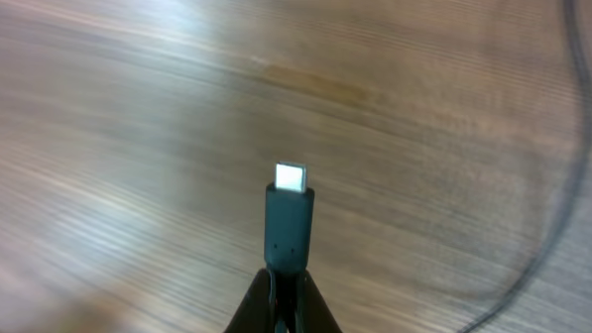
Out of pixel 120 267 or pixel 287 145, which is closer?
pixel 287 145

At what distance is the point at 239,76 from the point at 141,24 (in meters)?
0.09

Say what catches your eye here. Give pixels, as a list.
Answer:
- thin black charger cable (289,231)

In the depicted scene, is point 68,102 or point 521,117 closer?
point 521,117

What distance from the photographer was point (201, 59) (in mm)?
249

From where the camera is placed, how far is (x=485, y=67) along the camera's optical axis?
217 mm

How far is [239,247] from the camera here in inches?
10.46

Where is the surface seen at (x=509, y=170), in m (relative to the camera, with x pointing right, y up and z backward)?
(0.146, -0.003, -0.224)

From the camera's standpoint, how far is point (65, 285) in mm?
305

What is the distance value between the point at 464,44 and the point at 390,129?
0.07 meters

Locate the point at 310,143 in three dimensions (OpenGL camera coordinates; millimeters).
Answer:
(11, 18, -244)

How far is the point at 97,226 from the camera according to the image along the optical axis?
0.945 ft

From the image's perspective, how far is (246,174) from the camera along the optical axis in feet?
0.84

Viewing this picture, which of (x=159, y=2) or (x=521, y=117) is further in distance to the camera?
(x=159, y=2)

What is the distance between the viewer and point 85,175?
0.28 m

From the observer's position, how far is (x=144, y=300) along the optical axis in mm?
290

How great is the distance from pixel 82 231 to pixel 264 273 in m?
0.28

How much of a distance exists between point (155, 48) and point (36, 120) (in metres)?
0.14
